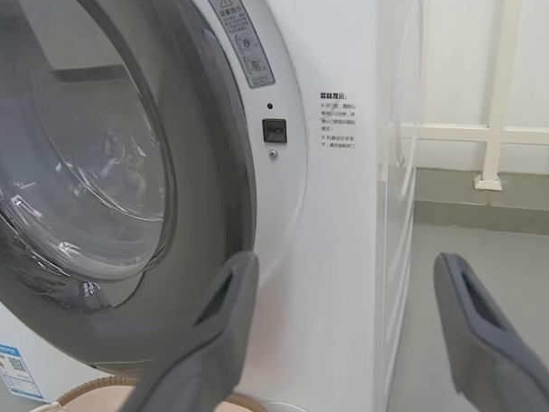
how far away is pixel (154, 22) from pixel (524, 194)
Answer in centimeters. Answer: 106.6
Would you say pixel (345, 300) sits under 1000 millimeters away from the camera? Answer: yes
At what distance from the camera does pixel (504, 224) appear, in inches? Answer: 41.3
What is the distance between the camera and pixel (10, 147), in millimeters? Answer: 531
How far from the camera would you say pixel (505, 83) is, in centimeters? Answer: 98.4
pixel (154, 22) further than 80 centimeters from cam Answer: no
